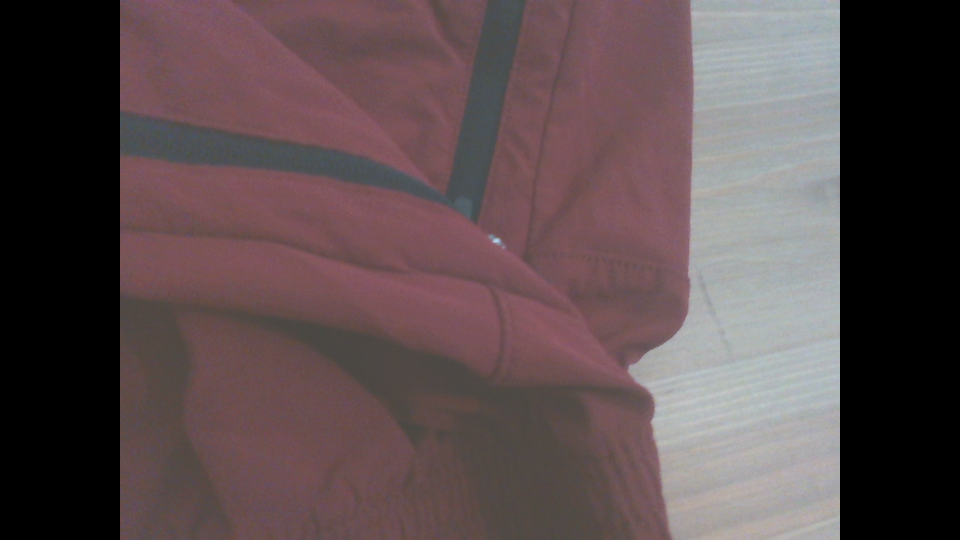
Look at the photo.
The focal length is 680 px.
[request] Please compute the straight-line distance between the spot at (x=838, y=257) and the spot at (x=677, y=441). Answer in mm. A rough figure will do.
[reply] 78
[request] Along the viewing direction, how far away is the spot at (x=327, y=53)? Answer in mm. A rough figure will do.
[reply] 183
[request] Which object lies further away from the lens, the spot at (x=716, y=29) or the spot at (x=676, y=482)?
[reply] spot at (x=716, y=29)
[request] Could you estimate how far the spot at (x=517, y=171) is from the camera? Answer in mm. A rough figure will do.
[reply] 180
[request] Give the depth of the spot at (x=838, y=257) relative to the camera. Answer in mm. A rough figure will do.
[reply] 205
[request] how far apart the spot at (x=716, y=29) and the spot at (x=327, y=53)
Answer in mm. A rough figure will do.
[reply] 119
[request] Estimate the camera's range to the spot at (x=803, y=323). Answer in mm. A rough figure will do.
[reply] 198
